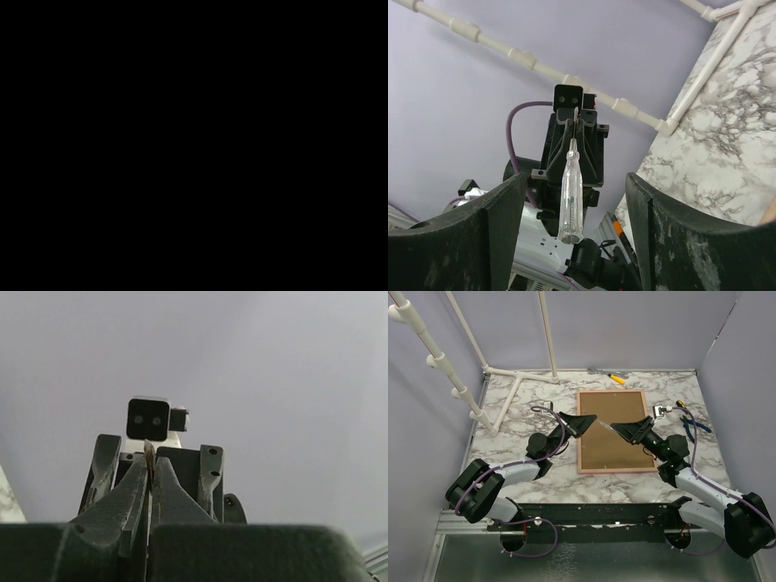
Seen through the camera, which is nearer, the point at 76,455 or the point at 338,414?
the point at 76,455

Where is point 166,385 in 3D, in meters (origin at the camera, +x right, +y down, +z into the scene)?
(-0.060, -0.111, 0.738)

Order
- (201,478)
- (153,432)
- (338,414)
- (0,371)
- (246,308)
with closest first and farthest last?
1. (201,478)
2. (153,432)
3. (0,371)
4. (246,308)
5. (338,414)

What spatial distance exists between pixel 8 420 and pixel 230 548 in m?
0.754

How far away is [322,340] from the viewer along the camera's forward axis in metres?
0.796

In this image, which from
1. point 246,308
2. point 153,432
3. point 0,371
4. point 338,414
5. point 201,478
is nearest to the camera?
point 201,478

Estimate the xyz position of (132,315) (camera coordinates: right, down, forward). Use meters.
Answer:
(-0.130, -0.256, 0.710)

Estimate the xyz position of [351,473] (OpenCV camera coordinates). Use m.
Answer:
(0.370, 0.087, 0.845)

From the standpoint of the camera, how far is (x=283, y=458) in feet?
2.649

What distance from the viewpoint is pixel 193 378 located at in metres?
0.748

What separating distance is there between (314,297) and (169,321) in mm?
335

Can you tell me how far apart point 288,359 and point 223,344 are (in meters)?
0.152

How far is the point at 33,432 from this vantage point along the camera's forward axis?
27.24 inches

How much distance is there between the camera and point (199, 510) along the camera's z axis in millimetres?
89

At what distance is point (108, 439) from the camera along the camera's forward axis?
30.5cm

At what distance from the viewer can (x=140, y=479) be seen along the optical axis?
0.113 meters

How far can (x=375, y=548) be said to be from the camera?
2.889ft

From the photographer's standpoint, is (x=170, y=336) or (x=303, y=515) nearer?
(x=170, y=336)

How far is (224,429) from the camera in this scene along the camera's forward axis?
77.3 cm

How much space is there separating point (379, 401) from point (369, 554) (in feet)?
1.198

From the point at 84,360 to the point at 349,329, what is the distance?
0.603 m

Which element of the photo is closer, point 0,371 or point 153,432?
point 153,432

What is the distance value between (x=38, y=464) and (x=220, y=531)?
0.742 metres
